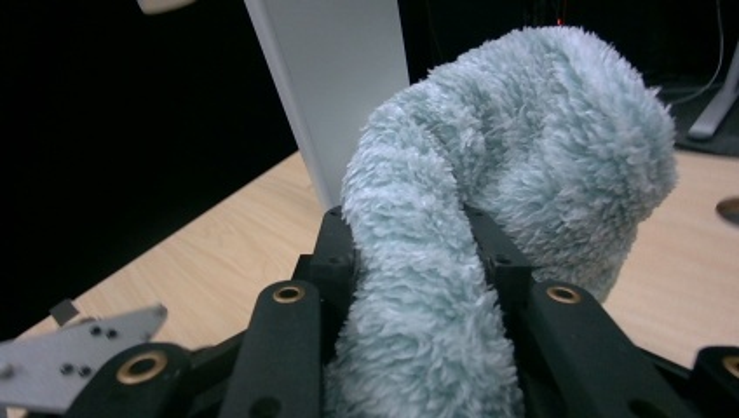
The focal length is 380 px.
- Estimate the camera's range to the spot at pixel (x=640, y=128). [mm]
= 83
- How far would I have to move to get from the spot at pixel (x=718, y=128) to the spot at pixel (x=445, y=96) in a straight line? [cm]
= 190.2
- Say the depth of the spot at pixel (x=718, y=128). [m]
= 1.433
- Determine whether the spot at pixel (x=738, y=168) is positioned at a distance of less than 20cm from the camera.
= No
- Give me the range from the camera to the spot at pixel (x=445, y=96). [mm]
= 93
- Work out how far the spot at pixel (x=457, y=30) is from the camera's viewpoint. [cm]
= 158.5
